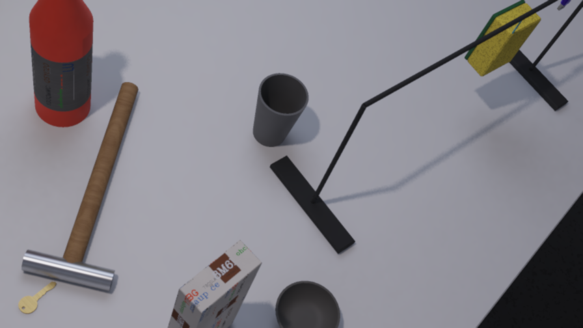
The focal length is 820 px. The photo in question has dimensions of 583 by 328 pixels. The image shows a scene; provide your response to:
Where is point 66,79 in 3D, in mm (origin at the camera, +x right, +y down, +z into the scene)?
(-287, -107, 1049)

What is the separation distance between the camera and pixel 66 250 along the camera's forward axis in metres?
1.034

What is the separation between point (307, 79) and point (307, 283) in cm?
35.2

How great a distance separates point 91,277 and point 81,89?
0.249 m

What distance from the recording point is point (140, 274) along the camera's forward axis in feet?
3.483

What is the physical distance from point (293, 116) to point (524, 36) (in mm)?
346

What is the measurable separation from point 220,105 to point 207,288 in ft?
1.377

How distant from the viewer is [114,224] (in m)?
1.088

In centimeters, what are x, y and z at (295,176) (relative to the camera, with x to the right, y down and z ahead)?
(0.6, 1.8, 117.4)

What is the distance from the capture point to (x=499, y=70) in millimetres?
1382

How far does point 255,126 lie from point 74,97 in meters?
0.255

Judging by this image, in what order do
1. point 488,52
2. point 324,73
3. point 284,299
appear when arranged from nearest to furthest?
point 284,299 → point 488,52 → point 324,73

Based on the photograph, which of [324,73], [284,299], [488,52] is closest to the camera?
[284,299]

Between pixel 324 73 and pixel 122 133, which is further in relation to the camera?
pixel 324 73

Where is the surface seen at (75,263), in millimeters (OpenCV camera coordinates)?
(-268, 124, 1023)

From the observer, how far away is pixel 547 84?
137.4cm

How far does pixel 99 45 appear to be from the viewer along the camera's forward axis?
1225mm

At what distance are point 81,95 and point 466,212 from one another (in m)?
0.576

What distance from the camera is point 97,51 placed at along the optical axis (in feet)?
3.998

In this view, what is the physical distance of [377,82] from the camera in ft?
4.297

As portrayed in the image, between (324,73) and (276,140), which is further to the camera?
(324,73)

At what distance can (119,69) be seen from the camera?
121.1 centimetres
